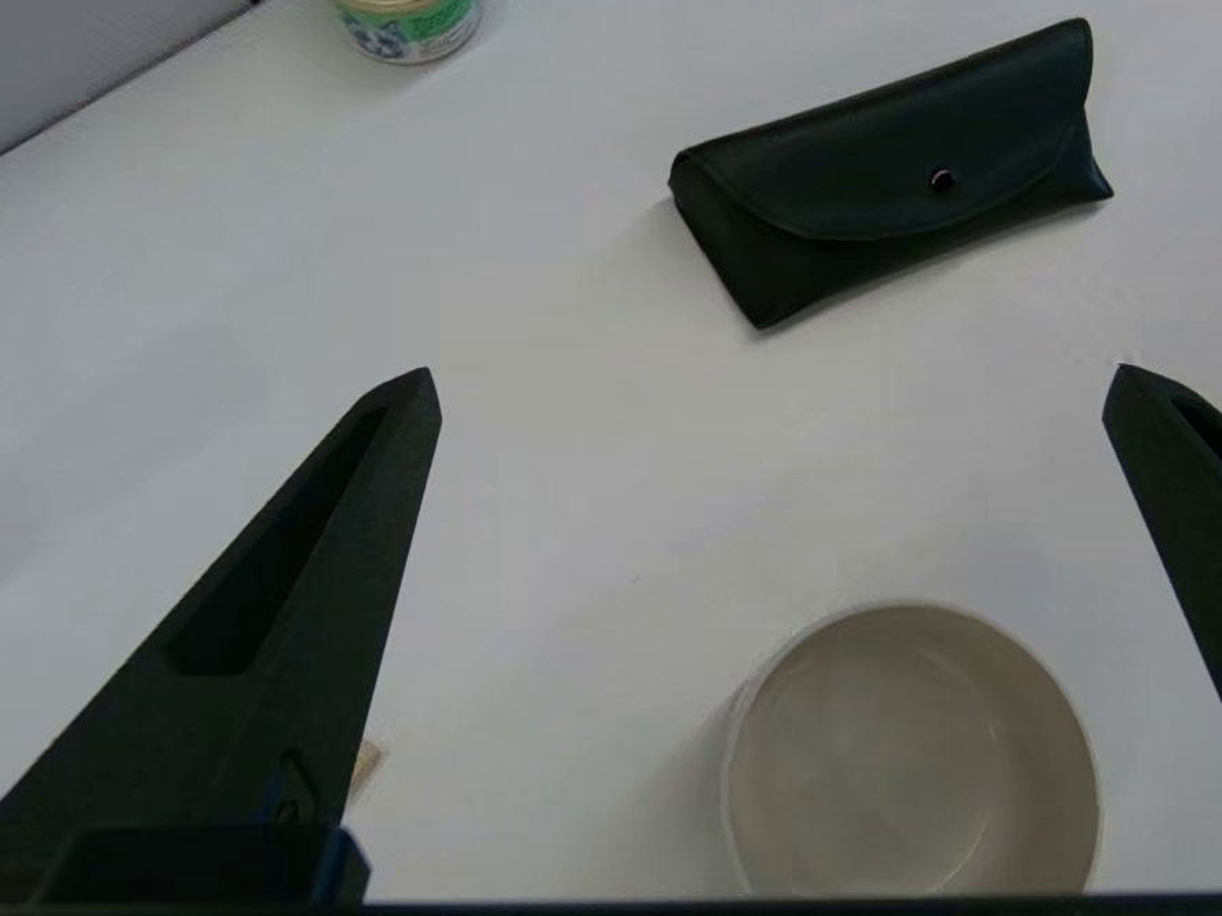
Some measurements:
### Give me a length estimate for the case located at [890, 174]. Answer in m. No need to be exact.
About 0.16 m.

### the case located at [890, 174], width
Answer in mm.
About 66 mm across.

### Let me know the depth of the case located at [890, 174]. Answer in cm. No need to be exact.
Roughly 33 cm.

